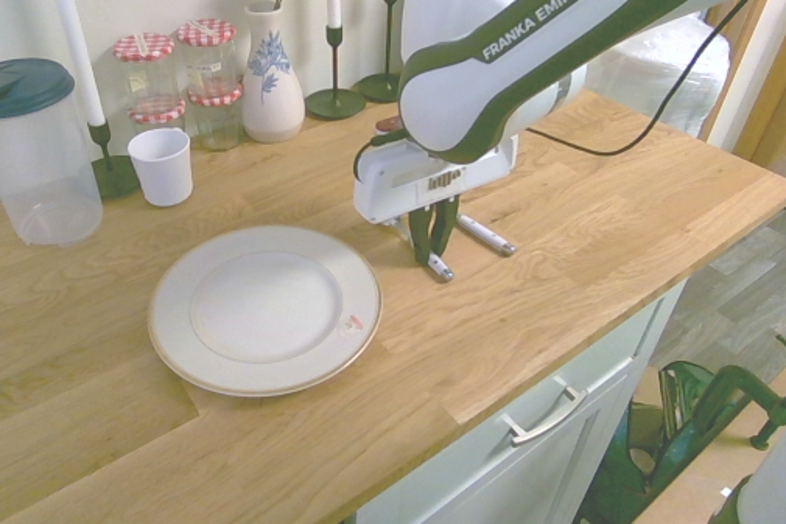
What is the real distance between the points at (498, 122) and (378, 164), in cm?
18.6
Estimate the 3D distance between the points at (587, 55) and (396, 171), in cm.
26.8
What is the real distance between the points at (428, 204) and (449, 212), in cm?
3.6
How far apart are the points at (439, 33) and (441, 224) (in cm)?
25.4
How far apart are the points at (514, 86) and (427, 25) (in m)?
0.157
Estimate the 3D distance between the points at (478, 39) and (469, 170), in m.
0.264
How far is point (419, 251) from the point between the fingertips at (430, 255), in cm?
3.0
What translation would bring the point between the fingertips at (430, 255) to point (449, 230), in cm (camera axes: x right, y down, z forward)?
1.8, -3.2, -2.6
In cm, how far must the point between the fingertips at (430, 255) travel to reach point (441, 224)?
4.7
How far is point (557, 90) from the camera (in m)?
0.501
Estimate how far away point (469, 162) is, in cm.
48.9
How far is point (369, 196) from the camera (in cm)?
63.1
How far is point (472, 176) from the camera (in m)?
0.684
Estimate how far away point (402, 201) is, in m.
0.655
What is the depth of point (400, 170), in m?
0.631
